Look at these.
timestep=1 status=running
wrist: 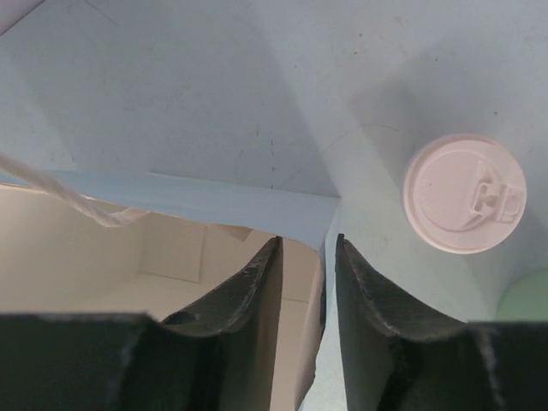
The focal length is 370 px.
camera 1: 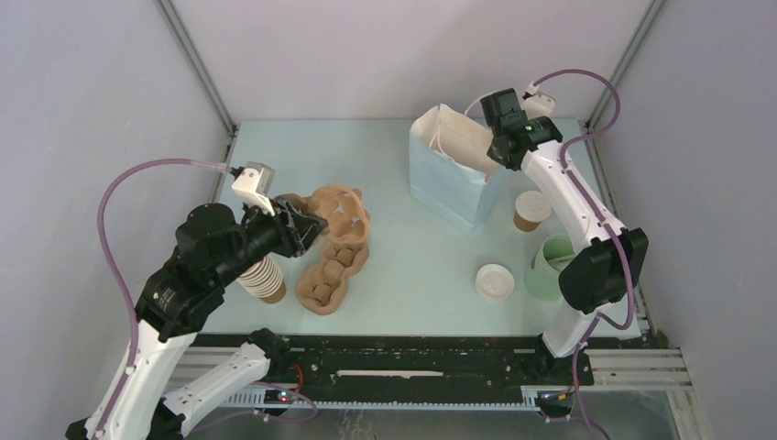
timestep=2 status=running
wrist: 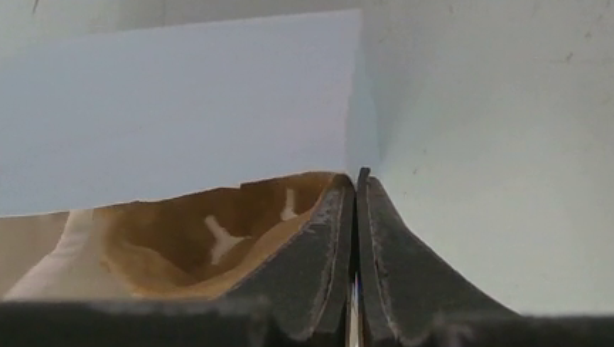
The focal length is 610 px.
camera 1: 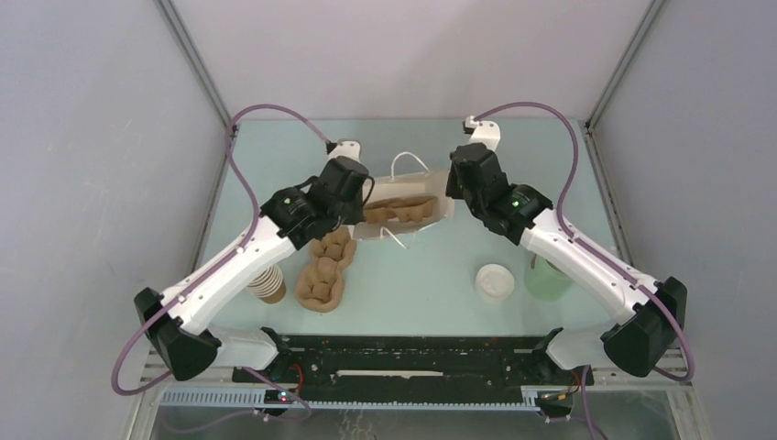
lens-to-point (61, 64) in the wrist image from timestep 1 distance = 0.425m
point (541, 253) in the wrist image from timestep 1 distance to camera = 0.332m
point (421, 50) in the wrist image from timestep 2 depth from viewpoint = 0.417m
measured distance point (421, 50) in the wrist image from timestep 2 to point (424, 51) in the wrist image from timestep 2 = 0.002m
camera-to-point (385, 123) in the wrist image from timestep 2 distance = 0.416m
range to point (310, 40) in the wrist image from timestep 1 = 0.369m
